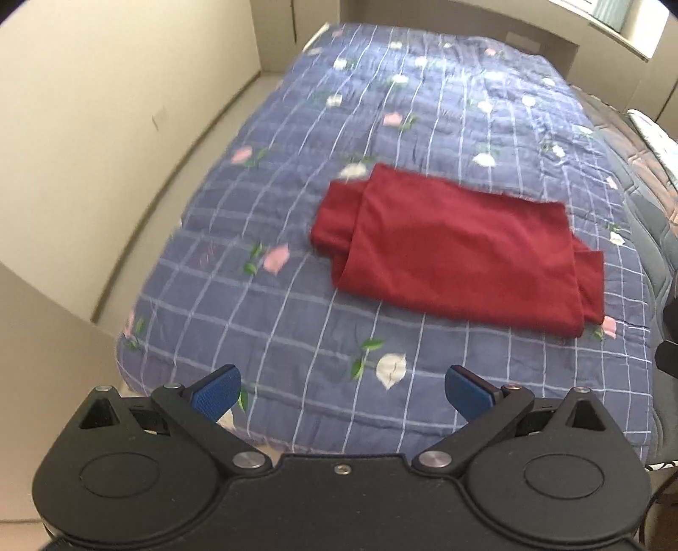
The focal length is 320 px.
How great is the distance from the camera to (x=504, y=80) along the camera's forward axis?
0.773 metres

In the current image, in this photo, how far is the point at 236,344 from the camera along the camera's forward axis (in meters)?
0.426

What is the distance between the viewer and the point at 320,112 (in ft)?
2.187

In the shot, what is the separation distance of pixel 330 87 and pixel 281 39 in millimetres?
1329

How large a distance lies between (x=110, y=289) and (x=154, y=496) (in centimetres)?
140.6

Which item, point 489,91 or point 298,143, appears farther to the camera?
point 489,91

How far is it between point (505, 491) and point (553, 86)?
130.2 centimetres

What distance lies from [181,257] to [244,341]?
0.201 metres

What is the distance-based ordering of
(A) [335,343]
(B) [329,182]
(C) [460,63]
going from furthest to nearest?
(C) [460,63]
(B) [329,182]
(A) [335,343]

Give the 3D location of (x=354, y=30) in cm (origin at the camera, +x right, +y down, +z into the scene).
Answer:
(4.5, -104.5, 94.8)

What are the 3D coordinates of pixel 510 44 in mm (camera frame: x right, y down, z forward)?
(1120, -1648, 1390)

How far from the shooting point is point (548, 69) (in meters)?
0.821

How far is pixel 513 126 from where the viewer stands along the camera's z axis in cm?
64.6

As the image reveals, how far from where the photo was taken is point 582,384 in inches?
14.90

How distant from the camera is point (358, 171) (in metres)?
0.572

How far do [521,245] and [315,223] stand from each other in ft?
1.137

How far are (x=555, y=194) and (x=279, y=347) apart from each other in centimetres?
62.9

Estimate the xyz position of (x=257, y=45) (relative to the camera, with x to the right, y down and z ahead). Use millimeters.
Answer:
(-555, -1602, 1539)

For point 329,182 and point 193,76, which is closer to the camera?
point 329,182

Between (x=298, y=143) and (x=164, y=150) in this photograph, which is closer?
(x=298, y=143)

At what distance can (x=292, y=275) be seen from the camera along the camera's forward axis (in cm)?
47.5

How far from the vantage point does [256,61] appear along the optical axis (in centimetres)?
162.0

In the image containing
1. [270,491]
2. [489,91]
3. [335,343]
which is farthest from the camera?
[489,91]
